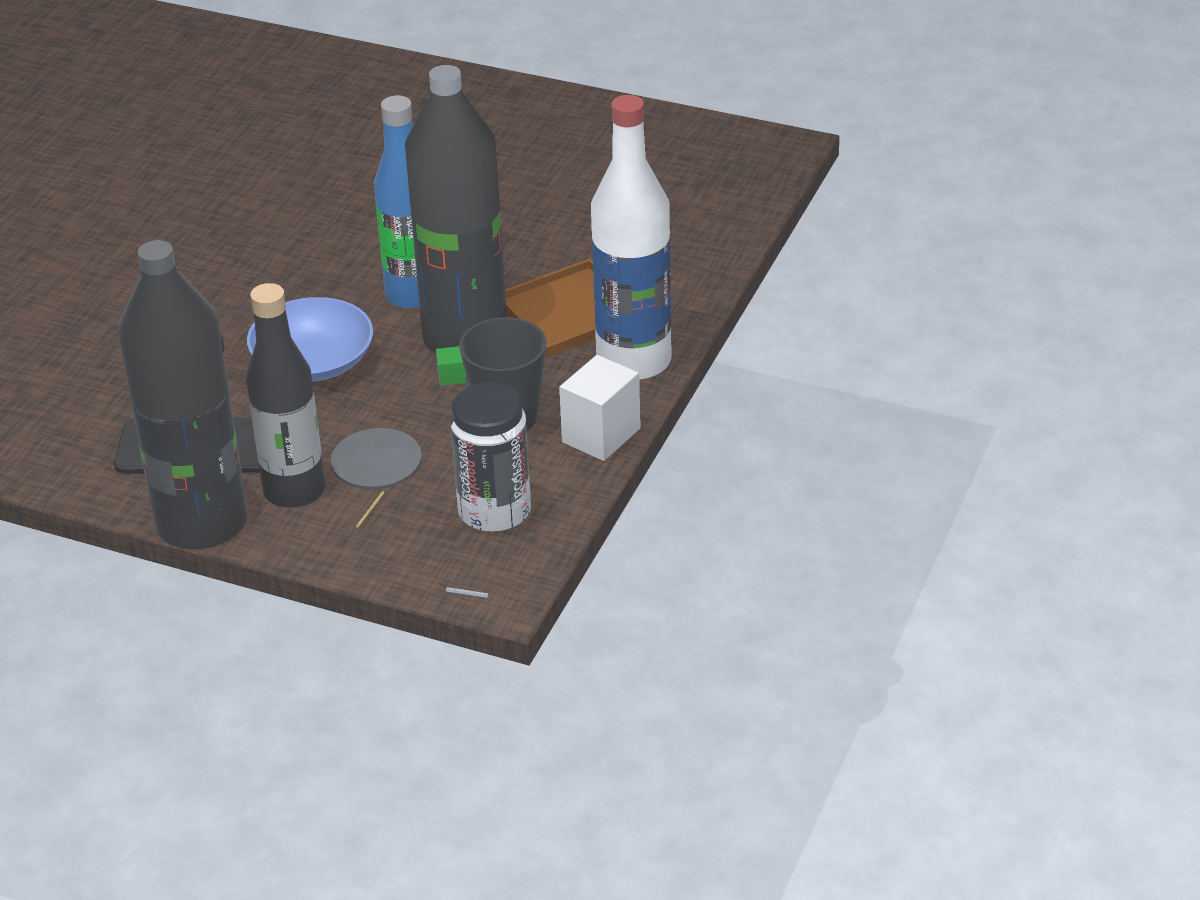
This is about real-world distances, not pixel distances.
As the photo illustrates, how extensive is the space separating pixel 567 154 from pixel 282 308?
25.86 inches

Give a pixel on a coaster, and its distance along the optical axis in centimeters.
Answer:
(376, 458), 247.8 centimeters

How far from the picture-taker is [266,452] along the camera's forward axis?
2.40 meters

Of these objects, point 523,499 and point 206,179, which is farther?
point 206,179

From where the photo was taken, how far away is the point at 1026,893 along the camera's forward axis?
287.5cm

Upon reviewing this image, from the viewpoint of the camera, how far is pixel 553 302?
2664mm

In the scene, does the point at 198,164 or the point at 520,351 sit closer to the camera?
the point at 520,351

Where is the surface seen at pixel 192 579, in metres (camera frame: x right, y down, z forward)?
(-0.527, 0.167, 3.311)

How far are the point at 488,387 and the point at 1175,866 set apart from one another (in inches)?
42.14

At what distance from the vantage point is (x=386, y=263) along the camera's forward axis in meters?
2.65

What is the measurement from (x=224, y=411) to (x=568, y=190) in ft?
2.10

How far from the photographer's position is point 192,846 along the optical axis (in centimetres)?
296.3

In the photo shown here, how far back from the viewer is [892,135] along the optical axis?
405.8cm

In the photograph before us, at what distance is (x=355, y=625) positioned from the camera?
323.7cm

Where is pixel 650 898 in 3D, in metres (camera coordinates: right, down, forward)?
(0.057, 0.505, 2.885)

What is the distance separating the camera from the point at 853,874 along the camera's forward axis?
114.29 inches

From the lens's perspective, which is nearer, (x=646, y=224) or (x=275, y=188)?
(x=646, y=224)

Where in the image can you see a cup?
(507,358)

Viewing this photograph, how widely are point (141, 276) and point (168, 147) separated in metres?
0.71
